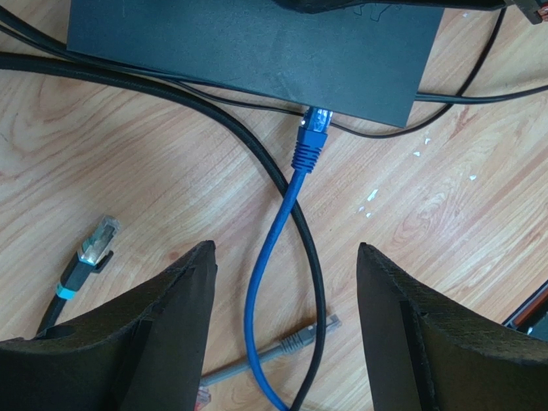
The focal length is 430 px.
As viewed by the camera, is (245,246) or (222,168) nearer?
(222,168)

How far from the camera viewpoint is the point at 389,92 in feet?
0.676

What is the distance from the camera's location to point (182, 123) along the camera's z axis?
0.211 metres

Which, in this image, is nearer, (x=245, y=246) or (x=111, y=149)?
(x=111, y=149)

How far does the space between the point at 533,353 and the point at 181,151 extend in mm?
184

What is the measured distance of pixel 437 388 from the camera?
6.9cm

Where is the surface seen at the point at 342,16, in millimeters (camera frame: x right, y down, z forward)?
(30, -83, 186)

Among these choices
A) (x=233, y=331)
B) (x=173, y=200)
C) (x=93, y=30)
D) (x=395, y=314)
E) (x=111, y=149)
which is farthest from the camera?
(x=233, y=331)

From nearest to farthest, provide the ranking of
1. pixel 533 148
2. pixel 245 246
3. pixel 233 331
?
pixel 245 246 < pixel 233 331 < pixel 533 148

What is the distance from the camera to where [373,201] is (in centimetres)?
27.0

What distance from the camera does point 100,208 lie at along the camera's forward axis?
0.215 metres

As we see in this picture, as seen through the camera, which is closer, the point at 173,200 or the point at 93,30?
the point at 93,30

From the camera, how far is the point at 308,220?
0.853 ft

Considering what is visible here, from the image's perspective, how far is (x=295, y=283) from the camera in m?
0.277

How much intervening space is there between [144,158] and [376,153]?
0.133 m

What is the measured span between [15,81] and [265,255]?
14.5 centimetres

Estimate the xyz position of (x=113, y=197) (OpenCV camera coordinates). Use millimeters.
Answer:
(-80, -4, 215)

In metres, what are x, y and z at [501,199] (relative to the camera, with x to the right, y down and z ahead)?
(0.169, -0.005, 0.308)

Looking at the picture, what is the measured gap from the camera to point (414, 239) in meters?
0.296

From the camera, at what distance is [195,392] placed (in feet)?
0.396

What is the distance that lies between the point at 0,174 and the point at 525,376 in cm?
21.4

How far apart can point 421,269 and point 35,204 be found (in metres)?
0.251

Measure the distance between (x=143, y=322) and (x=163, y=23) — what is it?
0.408 ft
